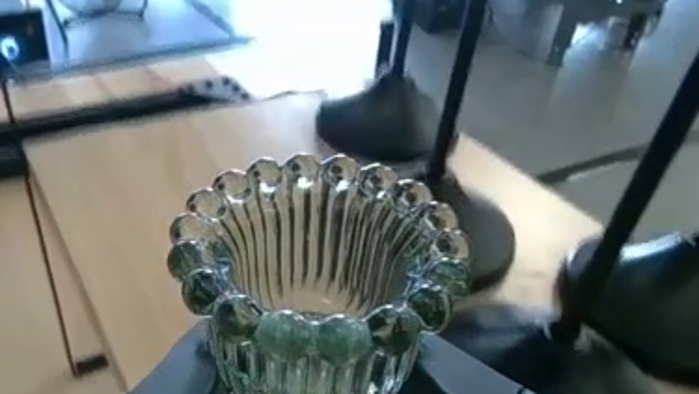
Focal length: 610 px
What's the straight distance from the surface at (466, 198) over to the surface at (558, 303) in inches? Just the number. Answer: 1.9
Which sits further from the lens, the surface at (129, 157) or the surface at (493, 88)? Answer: surface at (493, 88)
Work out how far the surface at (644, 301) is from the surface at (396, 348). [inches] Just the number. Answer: 5.8
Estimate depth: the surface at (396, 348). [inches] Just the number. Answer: 3.2
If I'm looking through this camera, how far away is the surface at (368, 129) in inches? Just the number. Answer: 11.4
